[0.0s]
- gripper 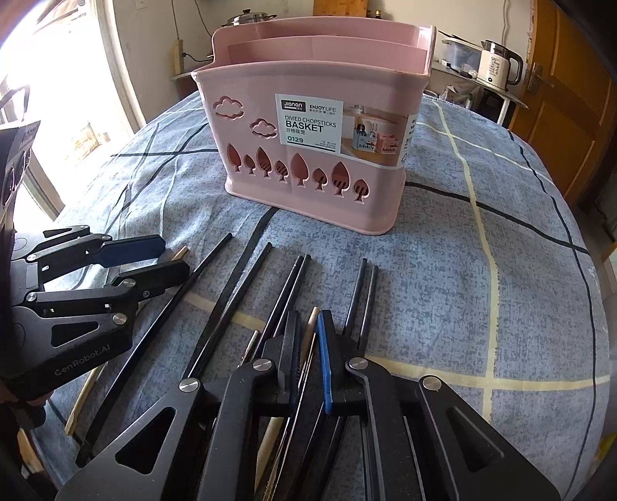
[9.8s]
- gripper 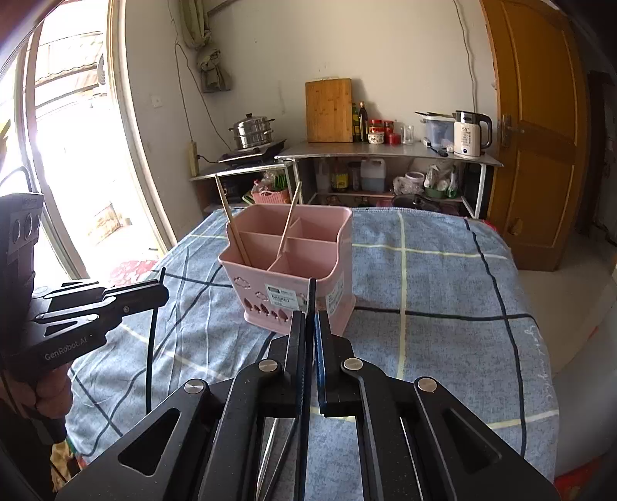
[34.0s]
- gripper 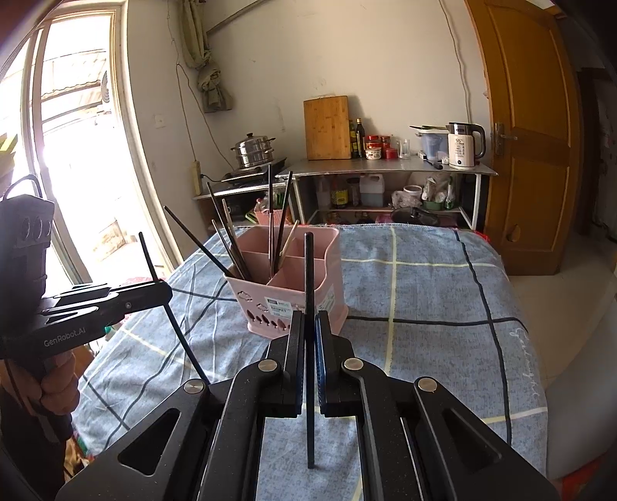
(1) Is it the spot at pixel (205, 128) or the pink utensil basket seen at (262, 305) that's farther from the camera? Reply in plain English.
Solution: My answer is the spot at pixel (205, 128).
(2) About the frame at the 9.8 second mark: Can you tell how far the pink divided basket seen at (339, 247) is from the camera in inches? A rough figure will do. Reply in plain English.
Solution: Roughly 9 inches.
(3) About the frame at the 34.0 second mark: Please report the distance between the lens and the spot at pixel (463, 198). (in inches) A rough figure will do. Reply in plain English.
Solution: About 49 inches.
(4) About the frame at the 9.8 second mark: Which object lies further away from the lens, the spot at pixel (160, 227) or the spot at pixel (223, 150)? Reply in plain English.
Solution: Farther: the spot at pixel (223, 150)
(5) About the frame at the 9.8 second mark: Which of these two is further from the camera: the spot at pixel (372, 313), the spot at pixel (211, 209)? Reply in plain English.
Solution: The spot at pixel (211, 209) is more distant.
